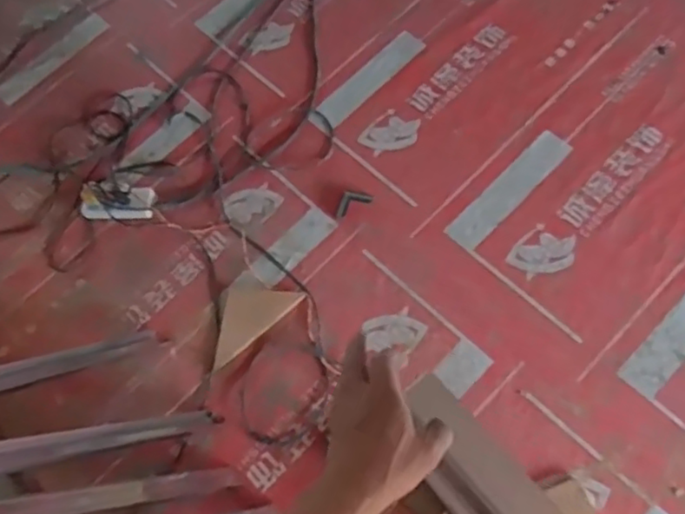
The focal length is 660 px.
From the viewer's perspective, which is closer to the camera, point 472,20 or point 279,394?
point 279,394

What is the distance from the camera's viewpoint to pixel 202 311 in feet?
5.551

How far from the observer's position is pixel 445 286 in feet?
5.382

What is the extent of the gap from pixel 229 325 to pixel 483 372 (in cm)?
63.2

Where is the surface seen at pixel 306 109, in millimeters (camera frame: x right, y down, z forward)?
(-101, -420, 1886)

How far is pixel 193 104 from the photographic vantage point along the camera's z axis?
1.947m

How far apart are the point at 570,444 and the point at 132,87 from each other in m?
1.554

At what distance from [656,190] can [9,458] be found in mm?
1538

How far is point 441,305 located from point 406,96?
61.1cm

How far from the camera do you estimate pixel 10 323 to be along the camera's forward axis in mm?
1798

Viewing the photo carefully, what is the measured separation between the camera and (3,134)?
1995 millimetres

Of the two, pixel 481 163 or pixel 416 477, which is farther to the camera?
pixel 481 163

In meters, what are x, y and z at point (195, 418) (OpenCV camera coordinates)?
(-0.346, 0.382, 1.567)

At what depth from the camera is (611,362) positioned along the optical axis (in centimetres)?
151.0

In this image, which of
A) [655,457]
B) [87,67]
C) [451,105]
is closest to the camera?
[655,457]

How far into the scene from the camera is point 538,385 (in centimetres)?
152.3

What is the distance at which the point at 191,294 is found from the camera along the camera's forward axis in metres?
1.728

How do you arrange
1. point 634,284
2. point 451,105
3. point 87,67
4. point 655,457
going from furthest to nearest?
point 87,67
point 451,105
point 634,284
point 655,457

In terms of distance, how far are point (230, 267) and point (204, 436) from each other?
423 millimetres

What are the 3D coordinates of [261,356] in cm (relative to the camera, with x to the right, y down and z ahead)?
(-19.7, 24.3, 162.1)

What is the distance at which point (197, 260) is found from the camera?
1759 mm

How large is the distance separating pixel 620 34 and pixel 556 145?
1.336 ft

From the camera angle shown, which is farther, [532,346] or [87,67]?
[87,67]
